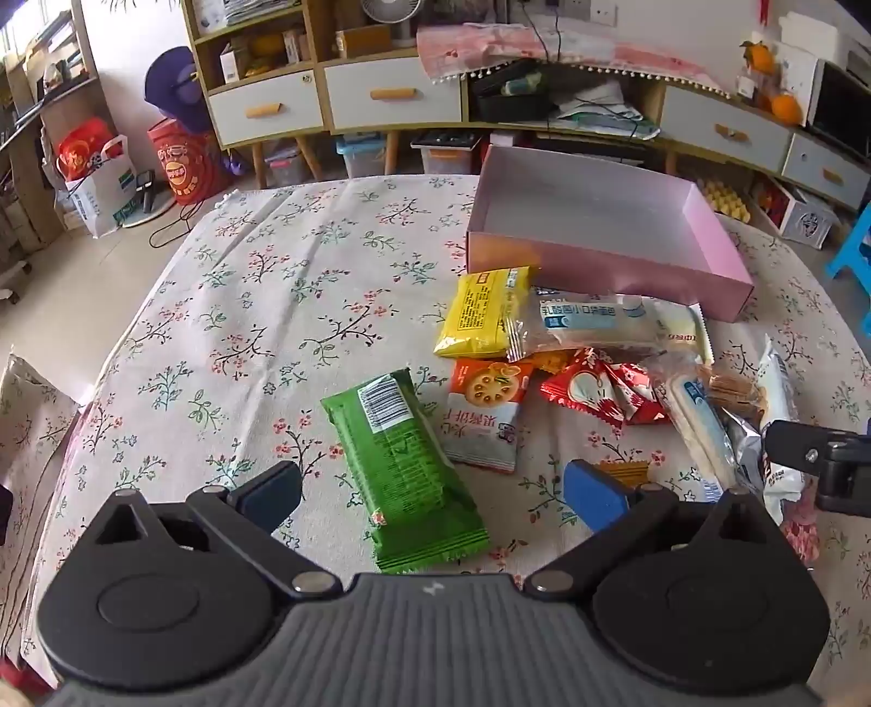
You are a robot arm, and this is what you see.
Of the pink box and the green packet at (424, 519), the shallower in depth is the green packet.
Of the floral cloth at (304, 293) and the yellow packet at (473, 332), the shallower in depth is the yellow packet.
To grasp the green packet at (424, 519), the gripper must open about 44 mm.
